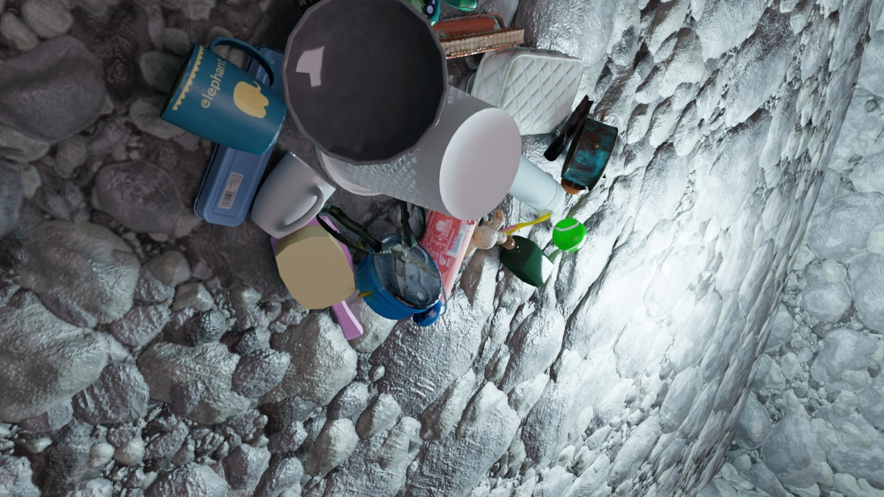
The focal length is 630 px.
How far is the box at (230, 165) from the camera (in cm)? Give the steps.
Edges: (279, 51), (213, 225)
Actual size: about 21.1 cm
Size in the image = sqrt((279 - 213)^2 + (225 - 51)^2) = 186 px
Distance = focal length * actual size / size in the image = 630 * 21.1 / 186 = 71.5 cm
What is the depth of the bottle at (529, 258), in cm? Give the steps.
Edges: (502, 248), (543, 284)
Actual size: about 10.0 cm
Size in the image = sqrt((543 - 502)^2 + (284 - 248)^2) = 55 px
Distance = focal length * actual size / size in the image = 630 * 10.0 / 55 = 114.5 cm
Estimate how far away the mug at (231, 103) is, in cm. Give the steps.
Edges: (180, 70), (285, 118)
Actual size: about 11.7 cm
Size in the image = sqrt((285 - 180)^2 + (118 - 70)^2) = 115 px
Distance = focal length * actual size / size in the image = 630 * 11.7 / 115 = 64.1 cm
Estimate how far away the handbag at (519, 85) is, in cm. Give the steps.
Edges: (469, 91), (577, 90)
Actual size: about 16.6 cm
Size in the image = sqrt((577 - 469)^2 + (91 - 90)^2) = 108 px
Distance = focal length * actual size / size in the image = 630 * 16.6 / 108 = 96.8 cm
